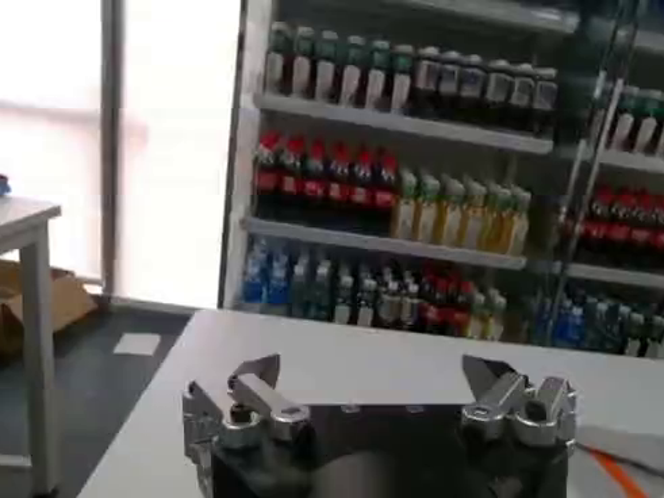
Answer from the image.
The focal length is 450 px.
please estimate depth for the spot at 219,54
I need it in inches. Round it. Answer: 70 inches.
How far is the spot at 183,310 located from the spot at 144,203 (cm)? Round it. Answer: 51 centimetres.
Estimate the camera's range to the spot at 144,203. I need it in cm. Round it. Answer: 194 centimetres.
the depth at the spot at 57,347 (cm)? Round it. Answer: 176 centimetres.
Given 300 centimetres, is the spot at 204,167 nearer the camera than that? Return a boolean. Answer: True
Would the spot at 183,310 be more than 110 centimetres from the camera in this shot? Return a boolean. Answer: True
